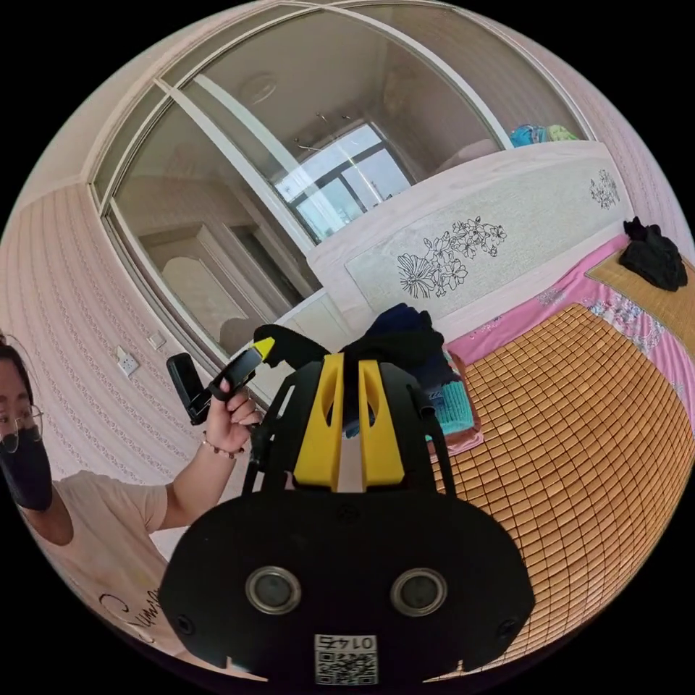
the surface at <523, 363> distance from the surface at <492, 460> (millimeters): 340
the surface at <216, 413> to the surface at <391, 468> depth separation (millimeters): 191
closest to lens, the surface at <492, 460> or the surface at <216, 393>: surface at <216, 393>
